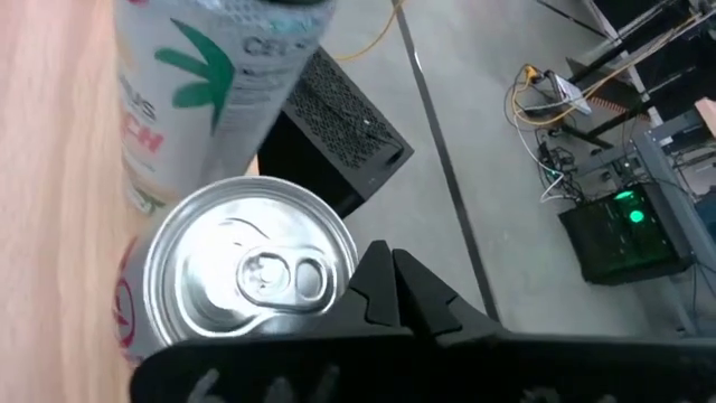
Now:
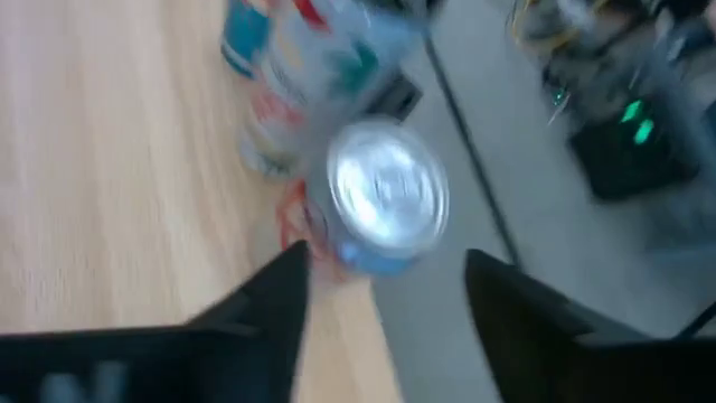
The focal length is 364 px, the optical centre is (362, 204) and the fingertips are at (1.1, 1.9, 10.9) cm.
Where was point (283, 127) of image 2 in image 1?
[142, 150]
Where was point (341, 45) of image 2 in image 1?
[171, 36]
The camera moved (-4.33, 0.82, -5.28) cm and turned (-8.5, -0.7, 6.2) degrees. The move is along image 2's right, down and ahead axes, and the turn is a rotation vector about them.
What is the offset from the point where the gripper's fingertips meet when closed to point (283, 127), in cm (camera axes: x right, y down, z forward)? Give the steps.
Match in image 1: (142, 150)
Lens distortion: small
With the camera's turn undone = (142, 150) rotated by (8.5, 0.7, -6.2) degrees = (134, 119)
Parallax in x = 134 - 283 = -149 px
Pixels from centre = 134 - 362 = -228 px
Depth = (focal length · move right - pixels from centre · move ahead) / parallax = (364 · (-4.33) - (-228) · (-5.28)) / (-149) = (-1576.12 - 1203.84) / (-149) = -2779.96 / (-149) = 18.7 cm
Right of the camera = (x - centre x) · depth / focal length = (283 - 362) · 18.7 / 364 = -4.1 cm
Down from the camera = (y - centre y) · depth / focal length = (127 - 204) · 18.7 / 364 = -4.0 cm
From the fingertips = (right, down, depth) - fingertips = (-4.1, -4.0, 18.7) - (1.1, 1.9, 10.9) = (-5.2, -5.9, 7.8) cm
If I closed now, would that point be between the fingertips? no
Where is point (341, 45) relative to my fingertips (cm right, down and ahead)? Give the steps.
Match in image 1: (171, 36)
Lens distortion: small
With the camera's turn undone = (171, 36) rotated by (8.5, 0.7, -6.2) degrees = (140, -9)
Parallax in x = 140 - 341 = -201 px
Pixels from centre = 140 - 362 = -222 px
Depth = (focal length · move right - pixels from centre · move ahead) / parallax = (364 · (-4.33) - (-222) · (-5.28)) / (-201) = (-1576.12 - 1172.16) / (-201) = -2748.28 / (-201) = 13.7 cm
Right of the camera = (x - centre x) · depth / focal length = (341 - 362) · 13.7 / 364 = -0.8 cm
Down from the camera = (y - centre y) · depth / focal length = (45 - 204) · 13.7 / 364 = -6.0 cm
From the fingertips = (right, down, depth) - fingertips = (-0.8, -6.0, 13.7) - (1.1, 1.9, 10.9) = (-1.9, -7.9, 2.8) cm
If I closed now, would that point be between the fingertips? no
